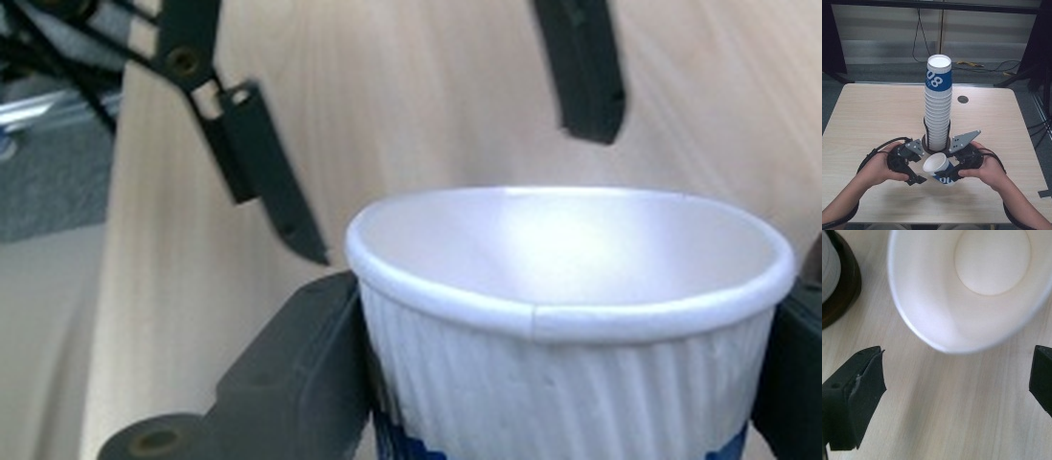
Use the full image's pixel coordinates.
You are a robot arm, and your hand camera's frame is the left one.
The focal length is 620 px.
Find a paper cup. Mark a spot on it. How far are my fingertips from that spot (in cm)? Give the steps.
Where the fingertips would meet: at (548, 310), depth ≈ 11.2 cm
Paper cup: at (567, 362), depth ≈ 6.6 cm
Forward = object depth - fingertip depth = 6.6 - 11.2 = -4.6 cm
Right of the fingertips ≈ -0.2 cm
Down from the fingertips ≈ 0.3 cm
Distance = sqrt(forward^2 + right^2 + down^2) = sqrt((-4.6)^2 + (-0.2)^2 + 0.3^2) = 4.6 cm
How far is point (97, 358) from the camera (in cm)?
20.8
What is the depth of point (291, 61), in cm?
28.1
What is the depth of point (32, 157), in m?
1.124
